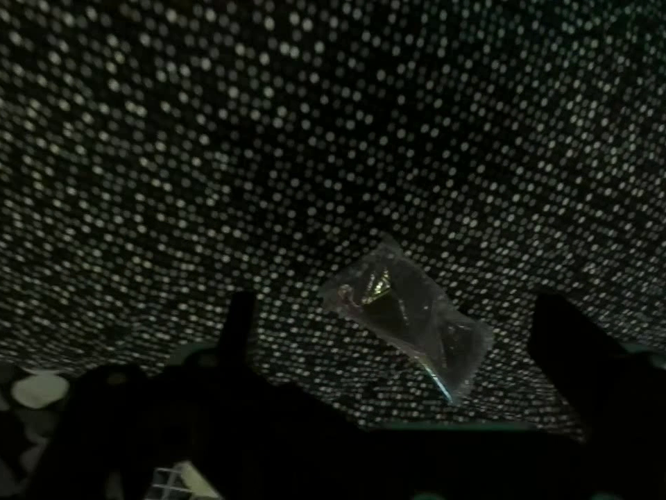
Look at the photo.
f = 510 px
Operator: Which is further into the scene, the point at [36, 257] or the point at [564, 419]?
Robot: The point at [564, 419]
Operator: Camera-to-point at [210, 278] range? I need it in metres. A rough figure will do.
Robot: About 0.30 m
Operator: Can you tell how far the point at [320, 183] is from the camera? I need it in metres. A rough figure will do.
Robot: About 0.28 m
